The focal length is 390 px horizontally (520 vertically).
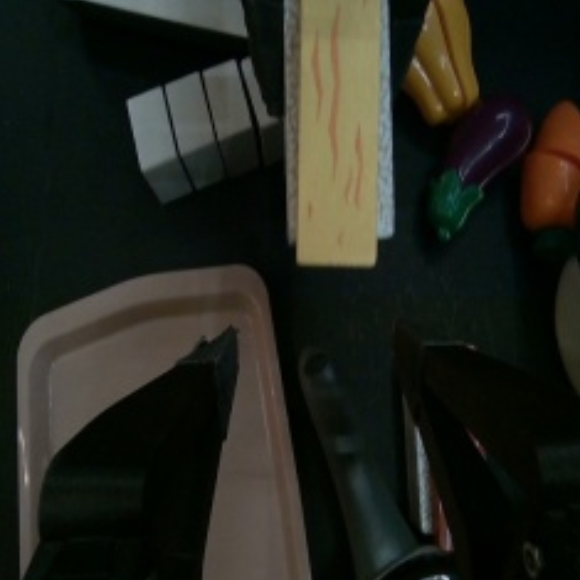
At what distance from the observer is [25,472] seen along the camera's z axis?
218 millimetres

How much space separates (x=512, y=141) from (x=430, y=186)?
0.051m

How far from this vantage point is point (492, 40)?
274 millimetres

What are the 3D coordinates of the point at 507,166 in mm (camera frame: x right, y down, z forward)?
(134, -57, 235)

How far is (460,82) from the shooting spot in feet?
0.778

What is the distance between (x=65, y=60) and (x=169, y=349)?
0.173 metres

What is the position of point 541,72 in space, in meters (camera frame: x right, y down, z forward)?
(0.179, -0.116, 0.270)

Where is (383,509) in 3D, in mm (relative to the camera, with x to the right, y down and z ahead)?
(47, 83, 192)

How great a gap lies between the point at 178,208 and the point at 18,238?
0.104 metres

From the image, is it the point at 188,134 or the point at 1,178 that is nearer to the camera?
the point at 188,134

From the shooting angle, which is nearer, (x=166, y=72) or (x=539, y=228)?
(x=539, y=228)

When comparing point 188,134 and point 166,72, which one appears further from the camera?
point 166,72

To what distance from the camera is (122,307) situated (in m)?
0.231

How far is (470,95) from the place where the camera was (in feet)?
0.781

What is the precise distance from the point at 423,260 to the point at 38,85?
276 millimetres

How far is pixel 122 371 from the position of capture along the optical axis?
236mm

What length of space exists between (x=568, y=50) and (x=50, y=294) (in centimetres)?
37.6

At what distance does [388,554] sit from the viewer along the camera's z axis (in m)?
0.189

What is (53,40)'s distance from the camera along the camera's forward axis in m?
0.275

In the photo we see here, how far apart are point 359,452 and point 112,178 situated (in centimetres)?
20.2

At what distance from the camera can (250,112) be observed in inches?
8.92
